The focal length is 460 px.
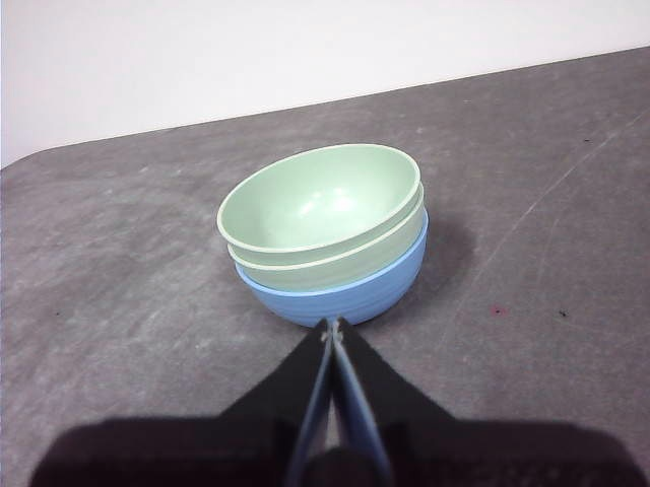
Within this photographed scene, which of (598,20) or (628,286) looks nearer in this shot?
(628,286)

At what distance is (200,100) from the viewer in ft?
2.742

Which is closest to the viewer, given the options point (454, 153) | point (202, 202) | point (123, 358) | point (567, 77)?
point (123, 358)

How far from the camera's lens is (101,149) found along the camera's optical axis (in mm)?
870

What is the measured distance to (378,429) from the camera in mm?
74

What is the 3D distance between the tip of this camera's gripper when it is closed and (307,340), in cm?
2.1

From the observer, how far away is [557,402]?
233mm

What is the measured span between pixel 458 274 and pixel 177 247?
0.286 m

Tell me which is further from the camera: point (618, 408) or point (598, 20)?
point (598, 20)

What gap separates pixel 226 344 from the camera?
328 millimetres

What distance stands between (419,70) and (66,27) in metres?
0.615

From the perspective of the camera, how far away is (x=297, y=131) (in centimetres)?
69.3

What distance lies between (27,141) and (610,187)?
106.2cm

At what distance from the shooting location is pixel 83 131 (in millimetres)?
926

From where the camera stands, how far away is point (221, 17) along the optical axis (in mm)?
738

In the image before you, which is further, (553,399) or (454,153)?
(454,153)

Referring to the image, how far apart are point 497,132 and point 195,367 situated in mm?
404

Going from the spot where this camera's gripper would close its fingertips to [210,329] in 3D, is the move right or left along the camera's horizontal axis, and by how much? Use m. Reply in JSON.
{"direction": "left", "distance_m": 0.092}

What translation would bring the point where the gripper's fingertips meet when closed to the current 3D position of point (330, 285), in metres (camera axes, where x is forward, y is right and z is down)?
(0.129, -0.001, -0.001)

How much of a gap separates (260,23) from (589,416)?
0.709 meters

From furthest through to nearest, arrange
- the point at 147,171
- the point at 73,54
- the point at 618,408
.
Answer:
the point at 73,54 → the point at 147,171 → the point at 618,408

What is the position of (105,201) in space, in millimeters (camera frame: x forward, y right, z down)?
(630, -312, -56)

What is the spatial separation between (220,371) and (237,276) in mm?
109

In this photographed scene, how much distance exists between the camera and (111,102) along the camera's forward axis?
0.875m

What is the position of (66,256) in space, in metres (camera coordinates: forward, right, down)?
(0.511, -0.296, 0.016)

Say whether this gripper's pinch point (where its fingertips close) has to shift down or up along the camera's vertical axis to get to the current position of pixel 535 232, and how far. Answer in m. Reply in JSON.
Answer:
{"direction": "up", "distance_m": 0.033}

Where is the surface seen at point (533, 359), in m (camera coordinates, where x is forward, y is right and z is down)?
(0.257, 0.112, 0.066)
